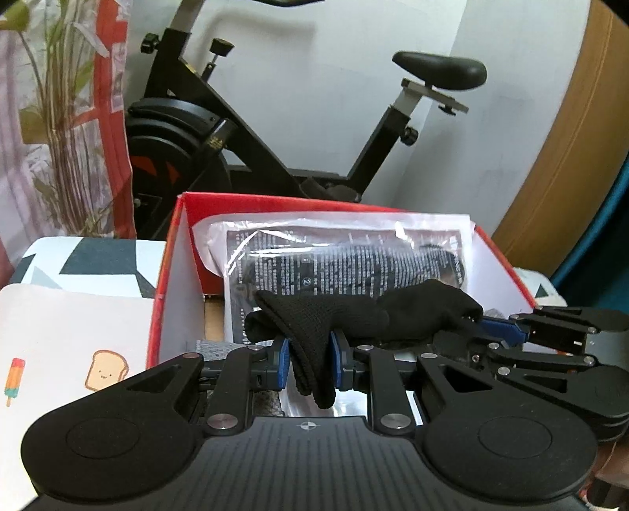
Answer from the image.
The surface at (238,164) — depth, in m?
0.725 m.
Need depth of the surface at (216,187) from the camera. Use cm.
71.1 cm.
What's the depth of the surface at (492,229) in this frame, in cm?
62.4 cm.
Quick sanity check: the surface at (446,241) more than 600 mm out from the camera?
Nope.
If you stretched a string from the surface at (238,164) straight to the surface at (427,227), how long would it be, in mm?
601 mm.
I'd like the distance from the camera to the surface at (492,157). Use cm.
61.8 cm.
